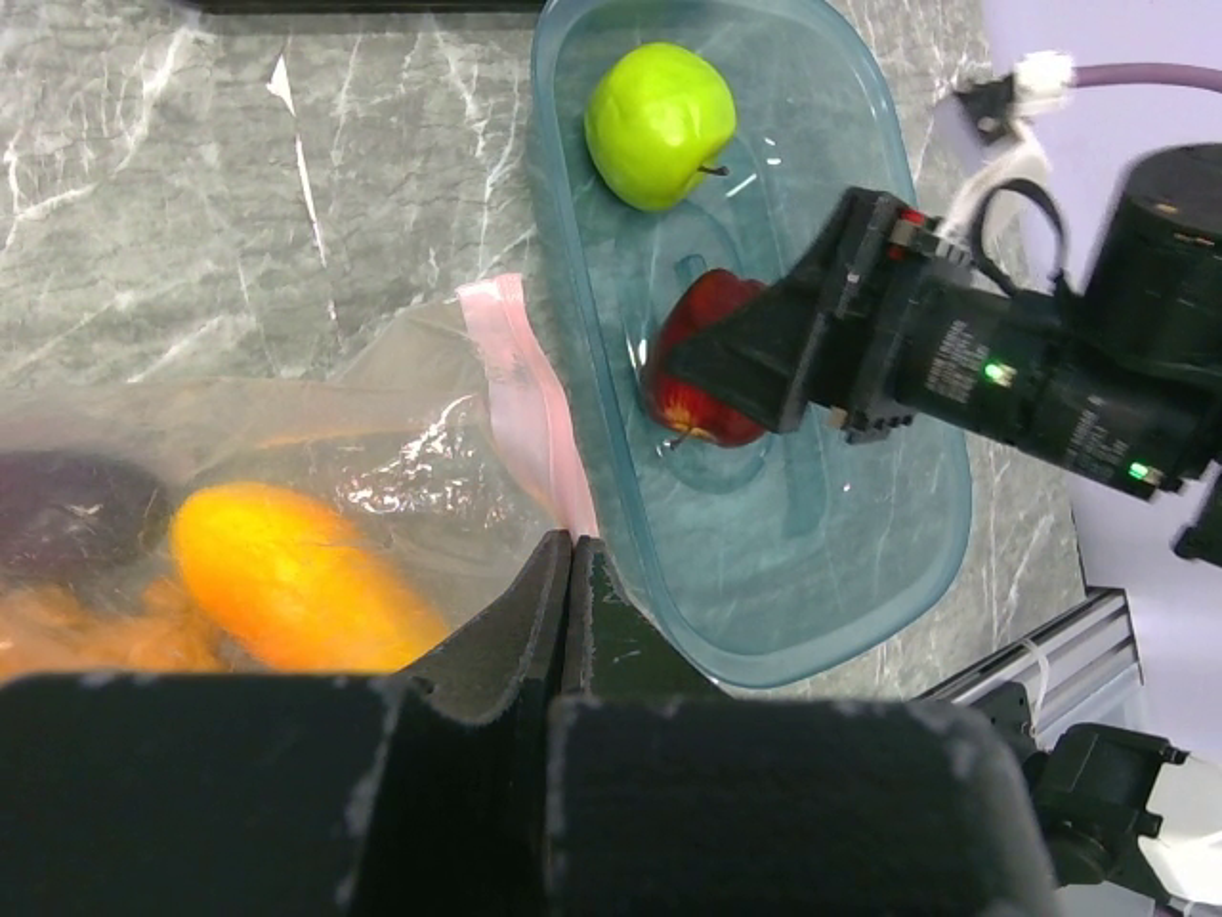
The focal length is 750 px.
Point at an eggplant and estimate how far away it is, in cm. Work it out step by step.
Pixel: (79, 511)
Opposite edges: (86, 453), (86, 572)
Size in the image = 572 − 453 = 119 px
Physical size ≈ 4.7 cm
Distance from the camera = focal length × physical size ÷ size in the image = 750 × 4.7 ÷ 119 = 29.6 cm
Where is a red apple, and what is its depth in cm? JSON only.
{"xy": [718, 291], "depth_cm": 37.0}
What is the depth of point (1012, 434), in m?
0.292
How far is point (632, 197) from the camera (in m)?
0.403
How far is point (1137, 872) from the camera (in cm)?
41.0
